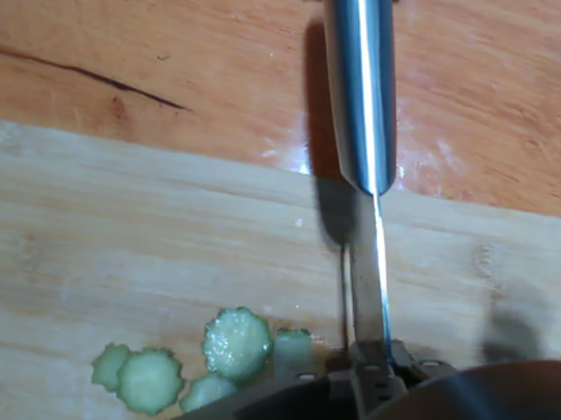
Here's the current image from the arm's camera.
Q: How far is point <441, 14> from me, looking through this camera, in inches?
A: 12.6 inches.
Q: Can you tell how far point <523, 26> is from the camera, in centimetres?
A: I'd say 31.3 centimetres.
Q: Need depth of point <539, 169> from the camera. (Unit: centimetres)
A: Around 30.9 centimetres.
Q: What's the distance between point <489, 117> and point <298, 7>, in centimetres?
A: About 11.2 centimetres apart.
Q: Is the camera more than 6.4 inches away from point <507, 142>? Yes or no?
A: yes
